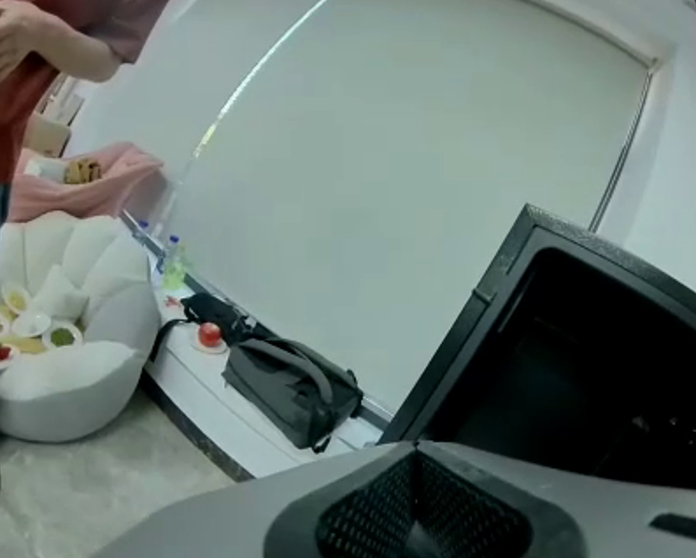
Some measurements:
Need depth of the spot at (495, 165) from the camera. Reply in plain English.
It's 33.1 inches away.
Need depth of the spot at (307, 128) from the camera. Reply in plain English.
It's 43.5 inches away.
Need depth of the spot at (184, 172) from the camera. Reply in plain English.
It's 52.4 inches away.
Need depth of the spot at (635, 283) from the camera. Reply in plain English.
It's 5.6 inches away.
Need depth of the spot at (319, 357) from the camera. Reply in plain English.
It's 35.8 inches away.
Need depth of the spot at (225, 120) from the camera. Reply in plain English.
It's 50.6 inches away.
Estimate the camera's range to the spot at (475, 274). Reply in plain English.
32.4 inches.
